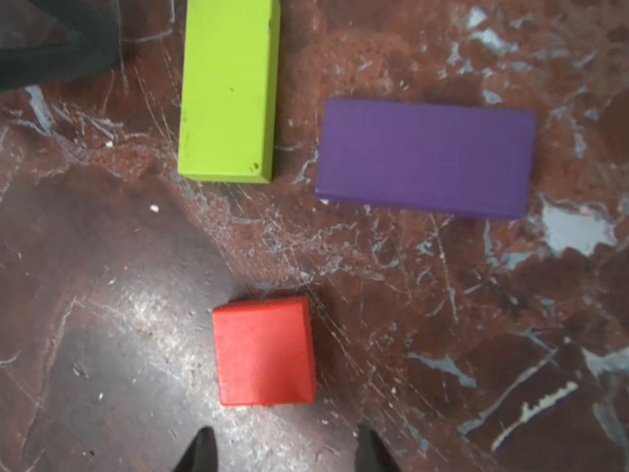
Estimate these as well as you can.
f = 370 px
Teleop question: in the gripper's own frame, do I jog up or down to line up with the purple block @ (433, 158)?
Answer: Shift up.
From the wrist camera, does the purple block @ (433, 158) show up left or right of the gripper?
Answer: The answer is right.
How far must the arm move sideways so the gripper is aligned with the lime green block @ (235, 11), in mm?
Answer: Around 17 mm left.
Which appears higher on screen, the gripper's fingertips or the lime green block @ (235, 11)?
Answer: The lime green block @ (235, 11) is higher in the camera image.
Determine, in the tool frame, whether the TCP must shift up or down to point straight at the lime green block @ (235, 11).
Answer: Move the gripper up.
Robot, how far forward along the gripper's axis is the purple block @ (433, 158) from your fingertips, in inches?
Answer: Roughly 1.8 in ahead of the tips.
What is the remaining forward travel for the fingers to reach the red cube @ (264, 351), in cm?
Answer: Roughly 2.7 cm ahead of the tips.
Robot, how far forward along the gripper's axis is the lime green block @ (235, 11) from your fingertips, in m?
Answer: Close to 0.077 m.
